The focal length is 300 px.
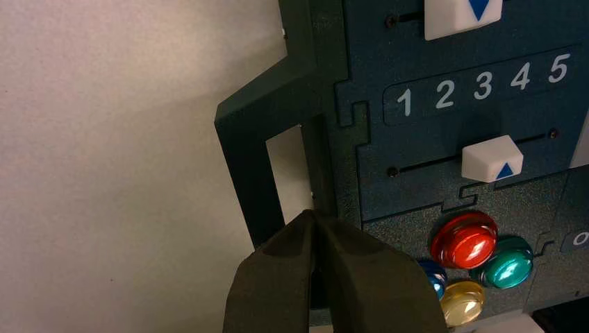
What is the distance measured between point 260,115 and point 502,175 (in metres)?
0.09

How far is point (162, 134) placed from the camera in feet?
0.62

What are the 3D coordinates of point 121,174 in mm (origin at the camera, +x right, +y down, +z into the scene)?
(-113, 5, 196)

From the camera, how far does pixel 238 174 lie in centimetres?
11.2

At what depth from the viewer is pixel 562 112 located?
12.2 centimetres

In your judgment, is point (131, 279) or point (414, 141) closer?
point (414, 141)

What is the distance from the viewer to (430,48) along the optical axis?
0.10 meters

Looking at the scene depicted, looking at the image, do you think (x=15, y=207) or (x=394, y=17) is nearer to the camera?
(x=394, y=17)

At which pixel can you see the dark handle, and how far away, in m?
(243,156), 0.109 m

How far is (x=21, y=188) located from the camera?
0.19 meters

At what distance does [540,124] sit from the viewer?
0.12 metres

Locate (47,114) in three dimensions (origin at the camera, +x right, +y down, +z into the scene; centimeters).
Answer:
(-14.3, -3.1, 17.3)

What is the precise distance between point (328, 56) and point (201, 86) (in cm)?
10.6

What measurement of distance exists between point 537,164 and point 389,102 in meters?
0.08

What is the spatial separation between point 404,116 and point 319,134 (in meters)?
0.03

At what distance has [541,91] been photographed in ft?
0.38

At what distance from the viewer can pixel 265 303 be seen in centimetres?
6.9

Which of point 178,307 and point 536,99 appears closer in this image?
point 536,99
